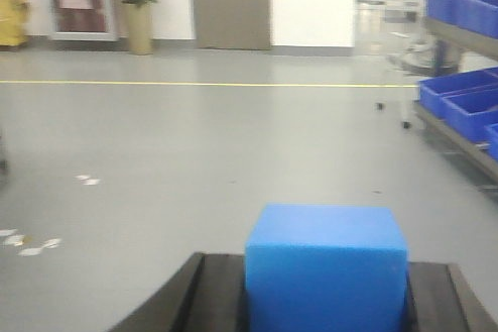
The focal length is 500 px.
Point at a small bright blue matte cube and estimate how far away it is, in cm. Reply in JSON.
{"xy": [325, 294], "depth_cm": 11.0}
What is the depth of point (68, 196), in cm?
226.4
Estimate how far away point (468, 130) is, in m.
2.599
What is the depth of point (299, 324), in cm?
11.1
